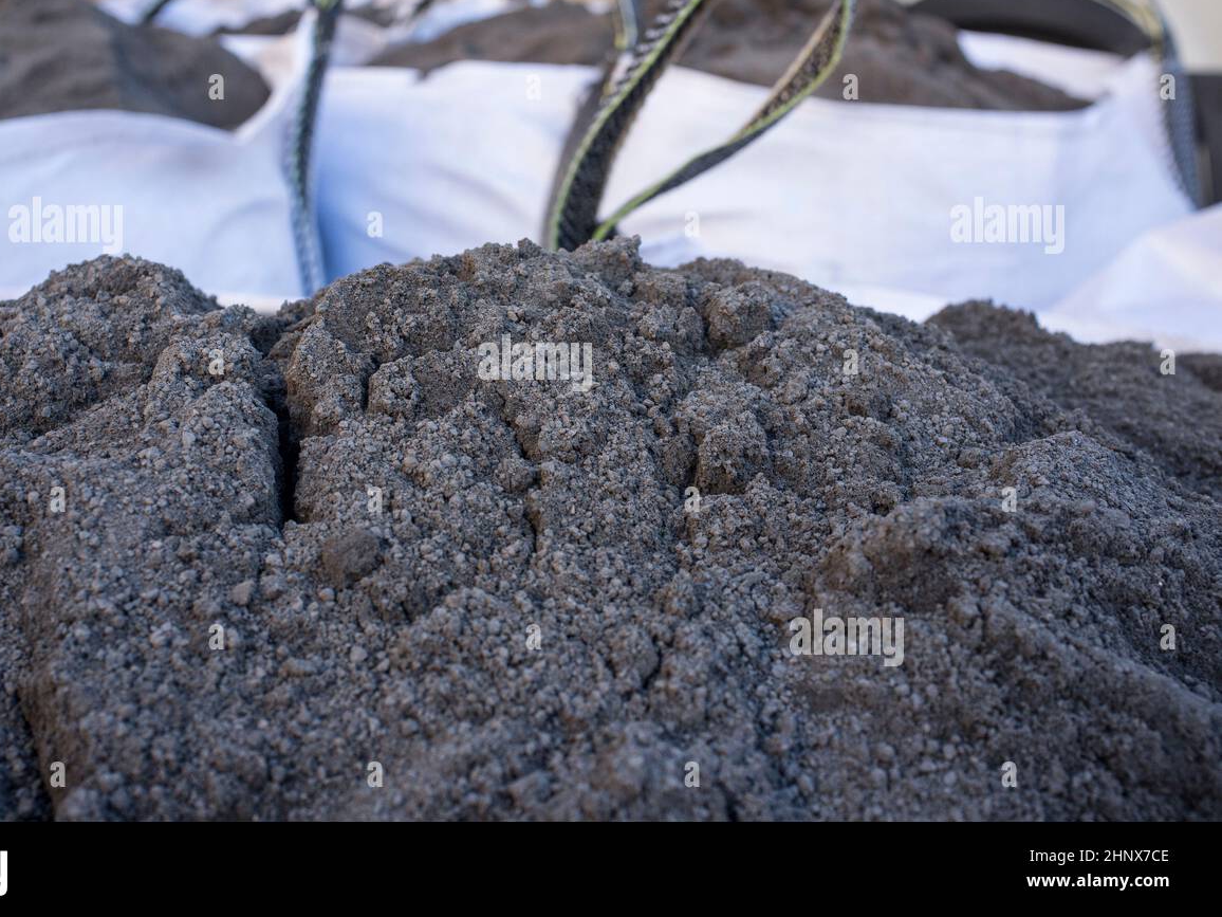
The camera is separated from the pile of dark soil at [763, 46] by 187.2 centimetres.
In the comparison between the white bulk bag at [778, 185] and point [787, 764], the closer to the camera is point [787, 764].
The range from the camera to point [747, 512] is 102.7 centimetres.
From where the picture was taken, point [308, 561] is about 99.9 centimetres away.
The depth of point [966, 397] is 108.4 centimetres.
The actual distance between the pile of dark soil at [763, 46] and the white bulk bag at [778, 185] is close to 27.6 centimetres.
